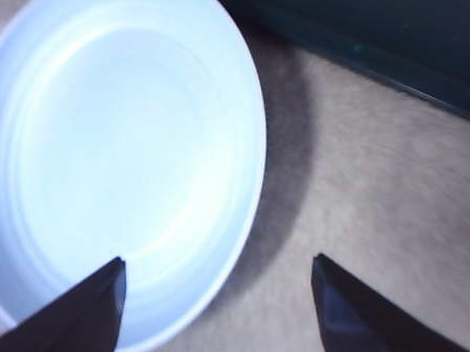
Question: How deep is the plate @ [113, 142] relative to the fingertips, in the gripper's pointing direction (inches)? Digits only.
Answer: 5.8

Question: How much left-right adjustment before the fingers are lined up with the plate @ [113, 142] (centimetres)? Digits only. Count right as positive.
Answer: -6.0

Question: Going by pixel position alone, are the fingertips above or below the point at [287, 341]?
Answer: above

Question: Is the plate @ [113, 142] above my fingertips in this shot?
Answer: yes

